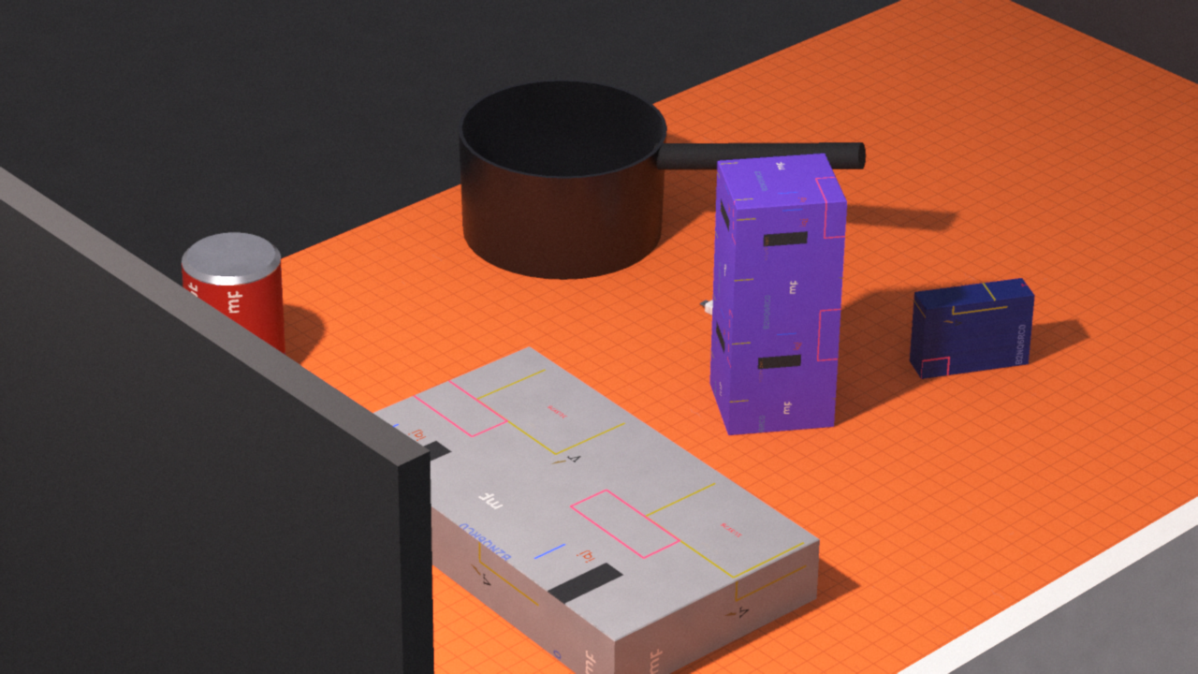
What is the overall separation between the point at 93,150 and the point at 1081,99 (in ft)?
6.041

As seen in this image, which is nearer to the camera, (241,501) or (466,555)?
(241,501)

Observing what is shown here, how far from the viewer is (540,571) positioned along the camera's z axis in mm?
2196

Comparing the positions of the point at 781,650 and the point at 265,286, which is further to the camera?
the point at 265,286

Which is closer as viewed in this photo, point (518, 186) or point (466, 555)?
point (466, 555)

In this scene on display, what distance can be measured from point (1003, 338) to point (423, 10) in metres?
2.354

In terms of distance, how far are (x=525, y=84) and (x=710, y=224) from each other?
0.634 ft

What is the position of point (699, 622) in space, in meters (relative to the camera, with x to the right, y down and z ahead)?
(0.068, 0.192, 2.183)

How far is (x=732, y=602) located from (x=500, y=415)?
0.850ft

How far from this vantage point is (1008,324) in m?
2.496

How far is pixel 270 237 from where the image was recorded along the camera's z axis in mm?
4175

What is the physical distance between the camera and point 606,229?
2606 mm

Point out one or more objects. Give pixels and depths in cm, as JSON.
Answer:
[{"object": "box", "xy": [971, 328], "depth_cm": 248.9}]

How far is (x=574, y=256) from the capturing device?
261.1 cm

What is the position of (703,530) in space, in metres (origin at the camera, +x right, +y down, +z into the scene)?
(0.072, 0.133, 2.239)

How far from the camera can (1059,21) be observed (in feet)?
9.934

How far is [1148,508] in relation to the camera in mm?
2358

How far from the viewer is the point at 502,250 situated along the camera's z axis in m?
2.626
